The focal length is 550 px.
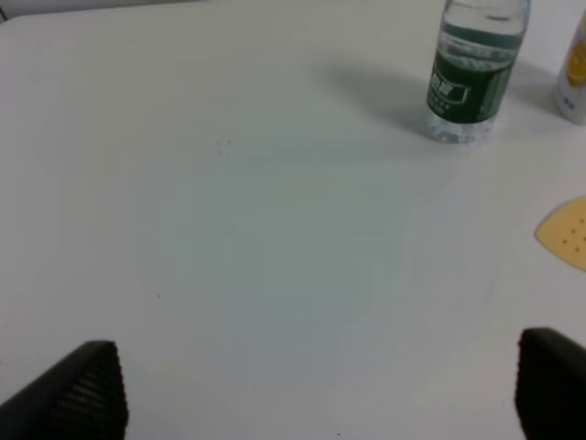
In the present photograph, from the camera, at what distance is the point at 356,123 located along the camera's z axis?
18.32 inches

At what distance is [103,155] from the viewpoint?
0.439 metres

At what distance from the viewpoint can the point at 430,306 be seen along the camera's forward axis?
1.175ft

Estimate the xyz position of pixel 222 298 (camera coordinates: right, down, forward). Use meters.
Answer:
(-0.049, 0.049, 0.360)

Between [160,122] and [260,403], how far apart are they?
254 millimetres

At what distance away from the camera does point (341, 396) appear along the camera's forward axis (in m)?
0.321

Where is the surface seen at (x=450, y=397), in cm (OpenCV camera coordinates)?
(8.8, 10.0, 32.1)

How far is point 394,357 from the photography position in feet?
1.103

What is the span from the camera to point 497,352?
0.339 m

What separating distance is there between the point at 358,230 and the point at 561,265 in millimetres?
138

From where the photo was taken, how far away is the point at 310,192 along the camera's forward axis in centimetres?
41.8

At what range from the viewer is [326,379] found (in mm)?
327

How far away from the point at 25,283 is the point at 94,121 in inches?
6.20

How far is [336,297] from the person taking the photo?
36.1 cm

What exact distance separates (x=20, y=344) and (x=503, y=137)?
382 millimetres

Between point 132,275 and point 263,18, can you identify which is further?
point 263,18

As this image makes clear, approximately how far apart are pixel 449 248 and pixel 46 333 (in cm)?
26.7

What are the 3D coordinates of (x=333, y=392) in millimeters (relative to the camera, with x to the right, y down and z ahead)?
(21, 98, 322)

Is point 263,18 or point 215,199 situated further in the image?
point 263,18

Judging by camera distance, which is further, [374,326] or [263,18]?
[263,18]

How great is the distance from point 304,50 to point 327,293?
0.873 feet
